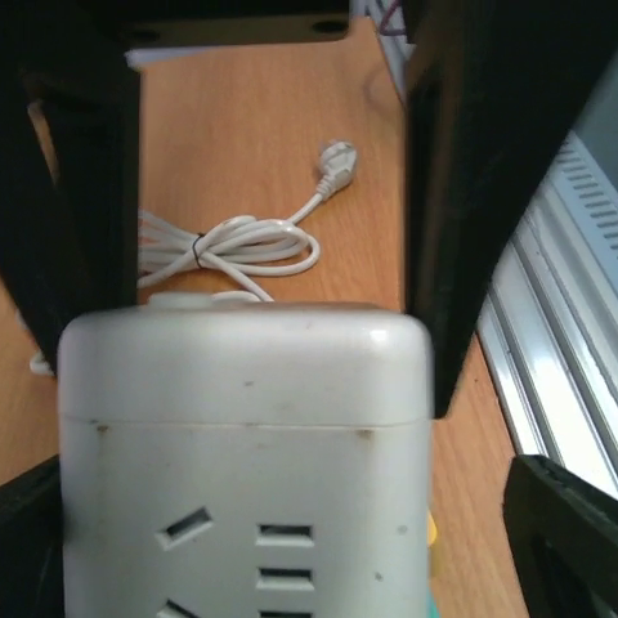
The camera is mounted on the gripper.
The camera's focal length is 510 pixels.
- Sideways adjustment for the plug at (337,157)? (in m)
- Right: 0.027 meters
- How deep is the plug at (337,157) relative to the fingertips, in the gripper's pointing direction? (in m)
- 0.373 meters
